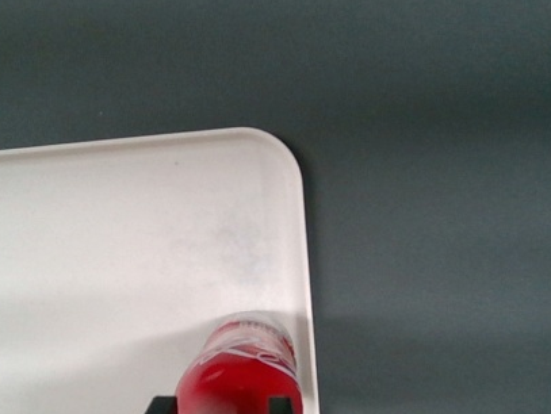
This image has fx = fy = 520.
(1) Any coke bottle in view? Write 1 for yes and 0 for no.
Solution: 1
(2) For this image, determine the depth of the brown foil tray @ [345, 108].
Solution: not in this picture
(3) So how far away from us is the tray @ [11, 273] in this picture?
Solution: 31 cm
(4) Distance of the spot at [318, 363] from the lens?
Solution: 32 cm
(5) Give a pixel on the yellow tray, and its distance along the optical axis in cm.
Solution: not found
